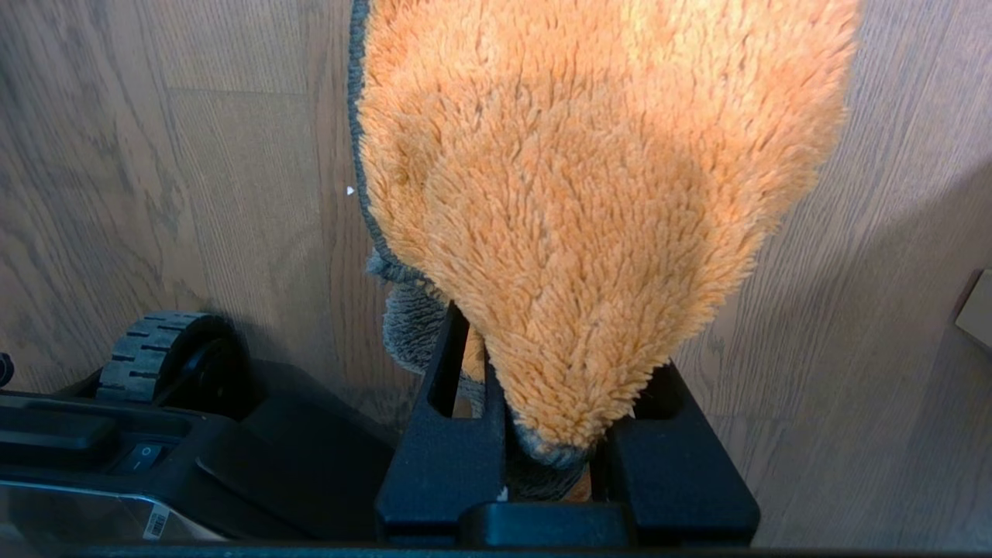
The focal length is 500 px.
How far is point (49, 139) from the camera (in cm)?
45.5
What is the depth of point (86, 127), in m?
0.448
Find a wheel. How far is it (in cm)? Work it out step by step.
Position in the image: (167, 338)
Edge pixels: (138, 321), (176, 381)
Apparent size = √((176 − 138)² + (381 − 321)²) = 71 px
Physical size ≈ 6.7 cm
Distance = focal length × physical size ÷ apparent size = 500 × 6.7 ÷ 71 = 47.2 cm
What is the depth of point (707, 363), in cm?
48.0
